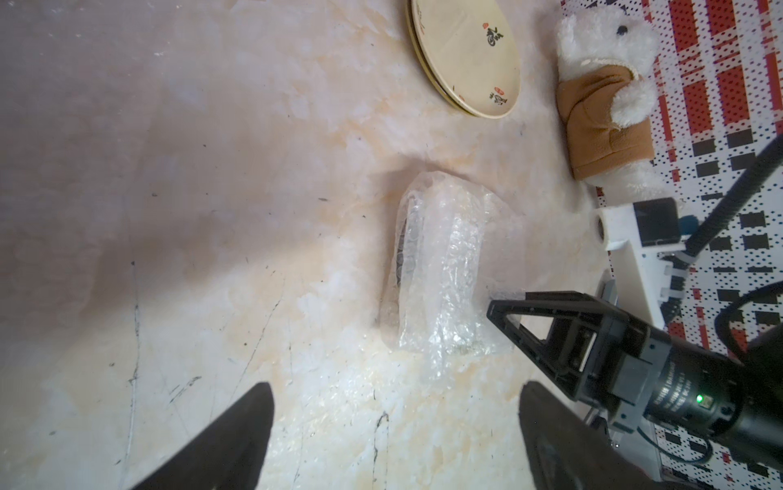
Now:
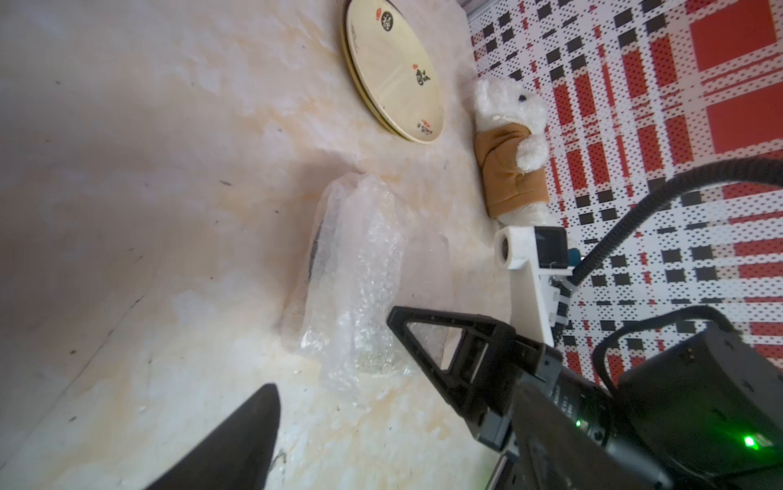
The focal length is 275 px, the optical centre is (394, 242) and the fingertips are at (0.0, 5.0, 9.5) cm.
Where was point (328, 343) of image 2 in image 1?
[421, 340]
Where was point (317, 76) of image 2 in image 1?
[386, 72]
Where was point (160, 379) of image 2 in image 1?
[298, 361]
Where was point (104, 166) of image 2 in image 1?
[241, 205]
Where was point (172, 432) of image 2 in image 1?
[310, 398]
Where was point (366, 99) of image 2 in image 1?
[435, 82]
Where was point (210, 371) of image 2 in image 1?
[328, 353]
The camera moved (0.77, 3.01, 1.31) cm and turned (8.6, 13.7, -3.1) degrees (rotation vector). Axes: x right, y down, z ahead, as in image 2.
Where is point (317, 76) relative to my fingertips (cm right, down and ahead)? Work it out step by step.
In image 1: (386, 72)
Lens distortion: small
Corrected for the turn = (386, 72) rotated by (-8.6, -13.7, 3.1) degrees = (329, 119)
Shift in y = 119 − 76 = 43 px
Pixels from centre = 119 − 242 = -123 px
Depth = (focal length × move down − pixels from centre × move ahead) / shift = (275 × 3.01 − (-123) × 1.31) / 43 = (827.75 − (-161.13)) / 43 = 988.88 / 43 = 23.0 cm
Right of the camera ≈ -6.5 cm
Down from the camera ≈ -13.0 cm
Offset = (right, down, depth) − fingertips = (-6.5, -13.0, 23.0) − (0.0, 5.0, 9.5) = (-6.5, -18.0, 13.5) cm
Between the fingers? no
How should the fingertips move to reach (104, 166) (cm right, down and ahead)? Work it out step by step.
In image 1: (241, 205)
Lens distortion: small
Corrected for the turn = (241, 205) rotated by (-8.6, -13.7, 3.1) degrees = (144, 232)
Shift in y = 232 − 166 = 66 px
Pixels from centre = 232 − 242 = -10 px
Depth = (focal length × move down − pixels from centre × move ahead) / shift = (275 × 3.01 − (-10) × 1.31) / 66 = (827.75 − (-13.1)) / 66 = 840.85 / 66 = 12.7 cm
Right of the camera ≈ -13.5 cm
Down from the camera ≈ -3.3 cm
Offset = (right, down, depth) − fingertips = (-13.5, -3.3, 12.7) − (0.0, 5.0, 9.5) = (-13.5, -8.3, 3.2) cm
Between the fingers? no
